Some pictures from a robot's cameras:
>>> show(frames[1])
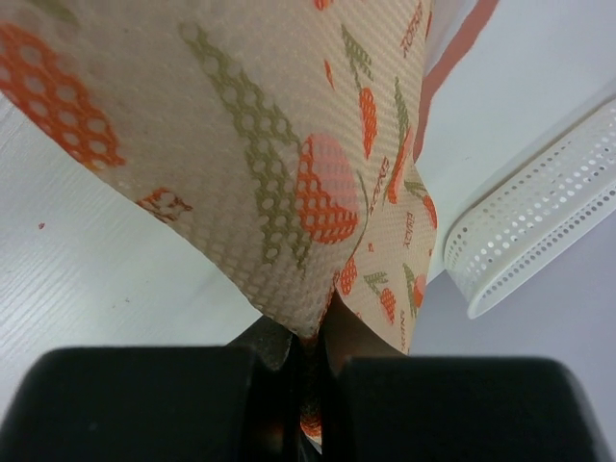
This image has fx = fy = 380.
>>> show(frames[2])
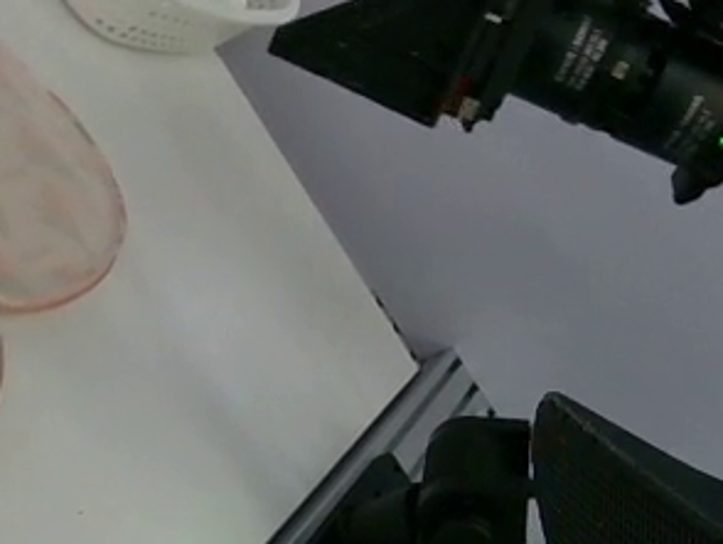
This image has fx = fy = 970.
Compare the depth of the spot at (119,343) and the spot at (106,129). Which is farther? the spot at (106,129)
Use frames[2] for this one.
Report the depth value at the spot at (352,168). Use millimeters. approximately 929 millimetres
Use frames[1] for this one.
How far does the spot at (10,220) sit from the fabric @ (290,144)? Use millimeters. approximately 150 millimetres
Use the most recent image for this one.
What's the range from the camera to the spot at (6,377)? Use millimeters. approximately 511 millimetres
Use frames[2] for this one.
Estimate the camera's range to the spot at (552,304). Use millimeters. approximately 899 millimetres
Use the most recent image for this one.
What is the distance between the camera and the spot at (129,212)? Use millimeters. approximately 662 millimetres
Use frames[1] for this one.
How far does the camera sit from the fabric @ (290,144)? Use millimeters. approximately 74 millimetres
